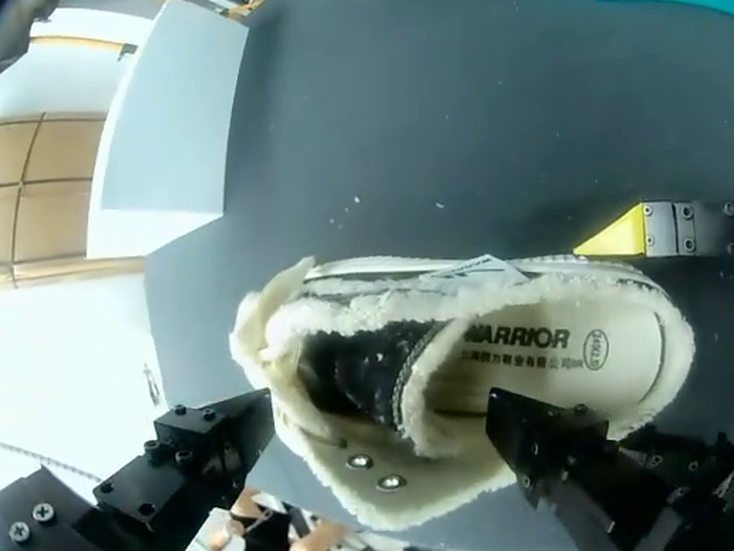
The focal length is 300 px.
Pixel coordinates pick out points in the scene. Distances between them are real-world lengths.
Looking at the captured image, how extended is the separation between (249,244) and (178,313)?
0.23 meters

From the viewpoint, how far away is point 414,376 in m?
0.09

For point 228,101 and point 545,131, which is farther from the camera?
point 228,101

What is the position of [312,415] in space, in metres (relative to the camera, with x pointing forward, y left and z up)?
(0.120, 0.024, -0.061)

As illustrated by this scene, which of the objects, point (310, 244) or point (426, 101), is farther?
point (310, 244)

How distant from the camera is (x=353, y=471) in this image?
0.303ft

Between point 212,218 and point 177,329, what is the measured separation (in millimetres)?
224

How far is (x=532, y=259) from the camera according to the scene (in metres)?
0.12

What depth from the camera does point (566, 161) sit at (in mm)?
124

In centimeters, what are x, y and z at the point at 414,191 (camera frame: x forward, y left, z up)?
(17.5, -2.8, 5.1)

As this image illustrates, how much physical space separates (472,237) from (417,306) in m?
0.10

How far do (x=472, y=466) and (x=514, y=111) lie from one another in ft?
0.58

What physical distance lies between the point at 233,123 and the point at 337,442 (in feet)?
1.10

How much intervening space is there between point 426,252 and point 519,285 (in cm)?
9.3

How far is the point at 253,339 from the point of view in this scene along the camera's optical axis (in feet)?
0.44

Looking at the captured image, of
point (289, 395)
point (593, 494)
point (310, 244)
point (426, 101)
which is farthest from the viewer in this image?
point (310, 244)

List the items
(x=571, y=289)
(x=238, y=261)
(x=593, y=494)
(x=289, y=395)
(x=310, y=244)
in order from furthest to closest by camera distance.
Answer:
(x=238, y=261), (x=310, y=244), (x=289, y=395), (x=571, y=289), (x=593, y=494)

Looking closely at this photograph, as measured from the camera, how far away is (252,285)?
10.63 inches

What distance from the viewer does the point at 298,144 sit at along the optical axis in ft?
0.76

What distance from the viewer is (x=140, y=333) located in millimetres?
1085

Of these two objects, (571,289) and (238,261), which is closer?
(571,289)

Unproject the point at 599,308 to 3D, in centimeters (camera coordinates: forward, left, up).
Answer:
(9.7, -9.6, -1.2)

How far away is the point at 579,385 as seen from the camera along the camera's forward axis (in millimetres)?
99
